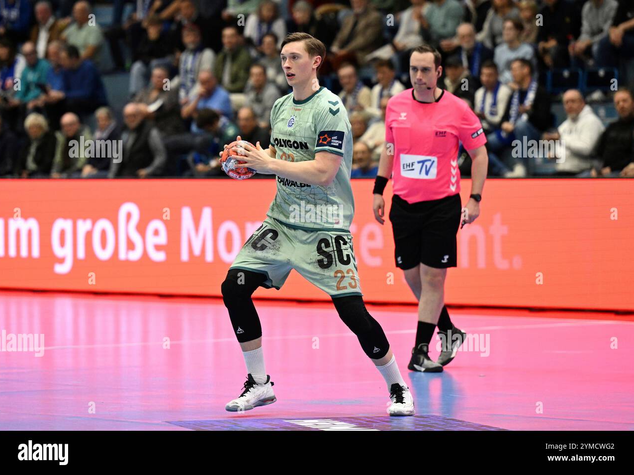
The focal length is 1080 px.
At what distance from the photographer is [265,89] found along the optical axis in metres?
16.2

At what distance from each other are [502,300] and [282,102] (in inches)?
244

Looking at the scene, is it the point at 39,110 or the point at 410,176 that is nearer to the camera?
the point at 410,176

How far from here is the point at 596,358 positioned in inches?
354

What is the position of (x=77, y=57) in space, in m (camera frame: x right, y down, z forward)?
(-4.16, -3.13, 18.68)

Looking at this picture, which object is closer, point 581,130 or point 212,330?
point 212,330

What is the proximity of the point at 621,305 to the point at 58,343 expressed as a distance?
5931 millimetres

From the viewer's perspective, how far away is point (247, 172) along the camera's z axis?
6336mm

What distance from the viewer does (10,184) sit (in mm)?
14786

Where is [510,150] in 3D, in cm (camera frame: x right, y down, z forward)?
(249, -113, 1390)

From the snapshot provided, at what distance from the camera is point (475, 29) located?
16.0 meters

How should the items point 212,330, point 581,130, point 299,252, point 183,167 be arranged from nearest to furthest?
point 299,252, point 212,330, point 581,130, point 183,167

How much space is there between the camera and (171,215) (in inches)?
547

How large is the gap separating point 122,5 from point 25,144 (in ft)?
15.0

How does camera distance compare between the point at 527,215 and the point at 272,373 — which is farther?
the point at 527,215

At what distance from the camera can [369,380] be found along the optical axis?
8.02m

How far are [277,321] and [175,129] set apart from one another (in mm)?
5828

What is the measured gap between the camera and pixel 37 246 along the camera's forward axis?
1464cm

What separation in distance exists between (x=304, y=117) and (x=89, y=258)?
8454 mm

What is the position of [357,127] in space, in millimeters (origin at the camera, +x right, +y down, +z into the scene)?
(555, -1510, 14844)

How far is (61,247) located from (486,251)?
19.0ft

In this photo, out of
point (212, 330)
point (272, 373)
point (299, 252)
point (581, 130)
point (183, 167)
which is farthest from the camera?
point (183, 167)
